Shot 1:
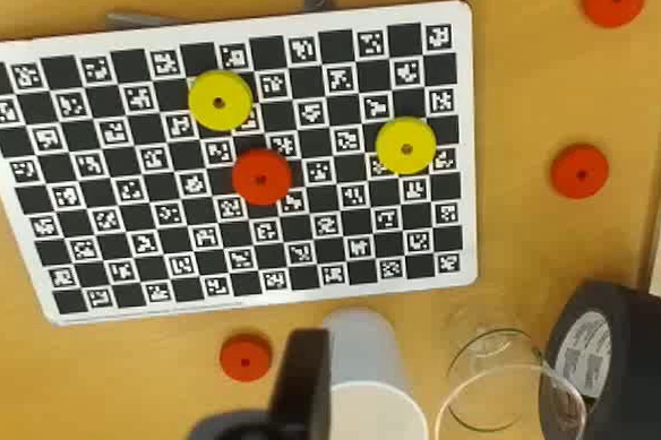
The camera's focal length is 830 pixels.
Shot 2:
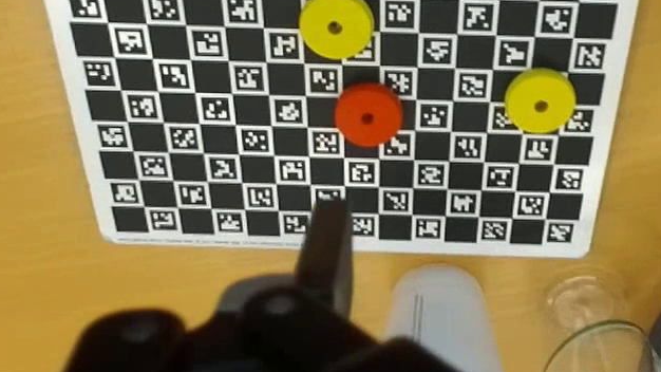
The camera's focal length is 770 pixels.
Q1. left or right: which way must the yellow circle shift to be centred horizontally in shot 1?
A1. right

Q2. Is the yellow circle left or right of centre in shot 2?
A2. right

